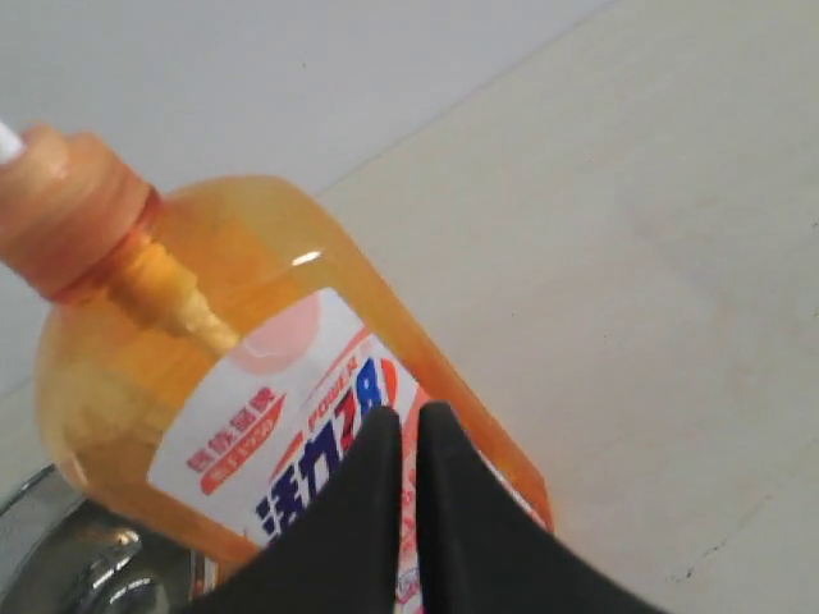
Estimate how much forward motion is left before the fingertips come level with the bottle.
That'd be 2.9 cm.

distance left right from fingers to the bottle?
I'd say 4.1 cm to the left.

